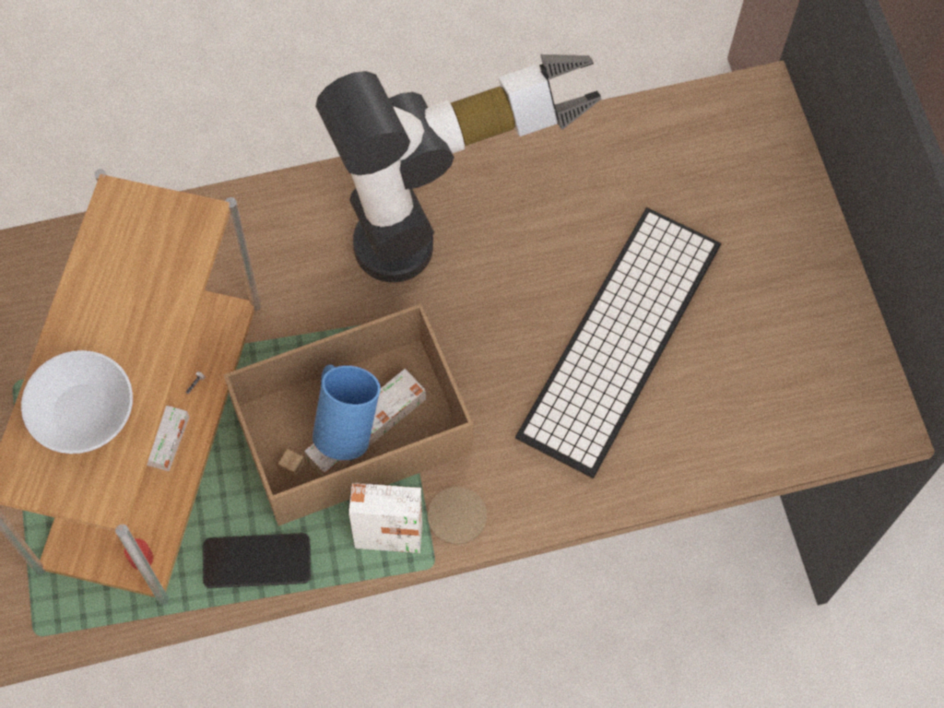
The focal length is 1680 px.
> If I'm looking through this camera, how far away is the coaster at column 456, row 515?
2.42m
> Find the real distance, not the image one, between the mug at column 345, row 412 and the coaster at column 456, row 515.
0.24m
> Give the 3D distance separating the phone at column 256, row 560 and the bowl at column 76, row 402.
0.40m
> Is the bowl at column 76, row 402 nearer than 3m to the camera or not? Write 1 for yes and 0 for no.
1
